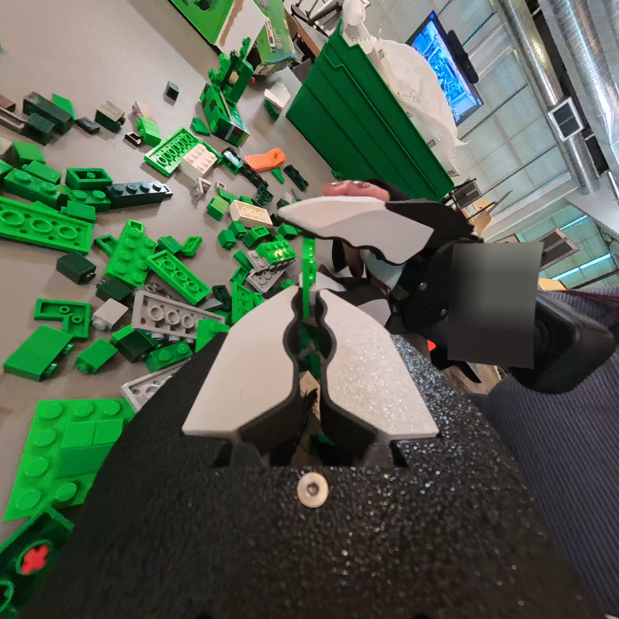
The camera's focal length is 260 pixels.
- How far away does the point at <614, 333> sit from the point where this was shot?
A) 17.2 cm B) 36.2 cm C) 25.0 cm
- C
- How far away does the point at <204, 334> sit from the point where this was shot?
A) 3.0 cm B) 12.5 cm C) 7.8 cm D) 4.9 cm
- B
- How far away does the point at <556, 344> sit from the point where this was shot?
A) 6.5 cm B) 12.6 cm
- B
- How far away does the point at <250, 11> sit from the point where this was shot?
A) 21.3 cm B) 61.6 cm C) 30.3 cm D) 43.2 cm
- C
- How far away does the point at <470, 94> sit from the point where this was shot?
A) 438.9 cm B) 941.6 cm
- A
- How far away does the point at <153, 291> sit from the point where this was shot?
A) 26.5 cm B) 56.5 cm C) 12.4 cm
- C
